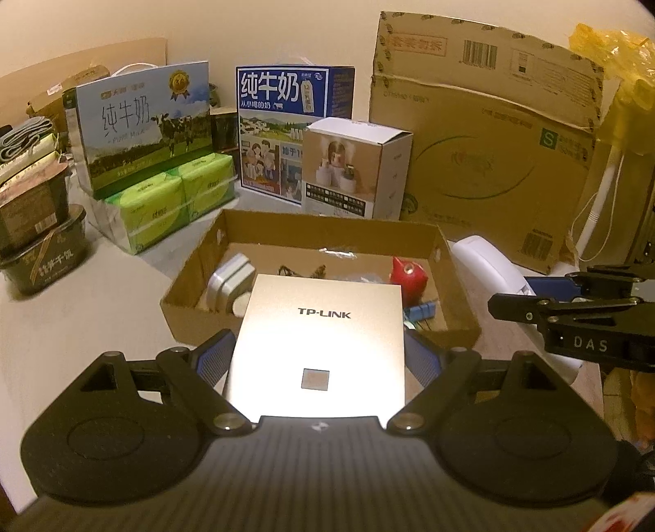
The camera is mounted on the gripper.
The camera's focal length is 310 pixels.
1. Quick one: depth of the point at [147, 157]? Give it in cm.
45.9 cm
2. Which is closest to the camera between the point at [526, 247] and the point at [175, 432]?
the point at [175, 432]
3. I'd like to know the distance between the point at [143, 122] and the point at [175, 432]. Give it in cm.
53.1 cm
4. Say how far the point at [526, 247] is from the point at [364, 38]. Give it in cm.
91.5 cm
